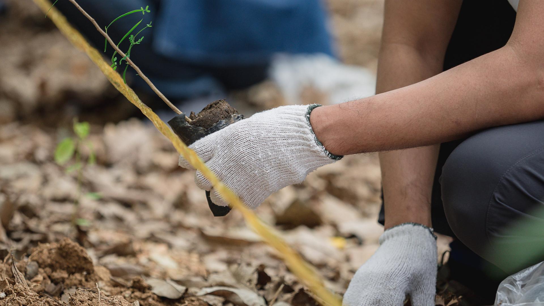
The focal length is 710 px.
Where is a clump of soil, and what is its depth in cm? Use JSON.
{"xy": [66, 265], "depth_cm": 94.6}
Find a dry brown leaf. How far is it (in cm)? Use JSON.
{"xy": [166, 288], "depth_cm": 94.9}
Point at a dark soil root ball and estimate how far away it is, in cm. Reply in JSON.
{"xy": [204, 129], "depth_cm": 89.6}
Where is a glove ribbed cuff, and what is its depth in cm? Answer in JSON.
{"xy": [315, 137], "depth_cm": 86.6}
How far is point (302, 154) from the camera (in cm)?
87.6
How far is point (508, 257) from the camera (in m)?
0.854
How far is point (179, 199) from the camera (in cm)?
142.0
